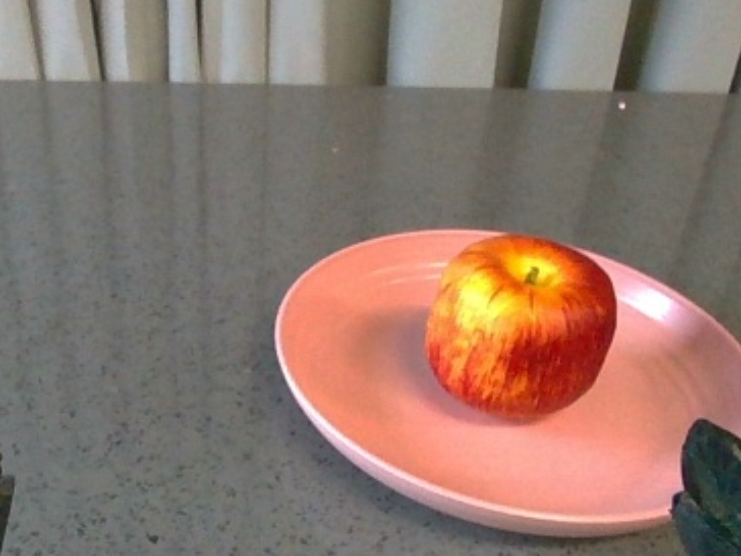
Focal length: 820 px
Query: Which way should the apple at (524,312) slide to get farther from the centre of the photo, right or left?
1. left 2. right
Result: 2.
Query: Once the photo is flipped left to right, which side of the frame holds the apple at (524,312), right or left?
1. right 2. left
Result: 2.
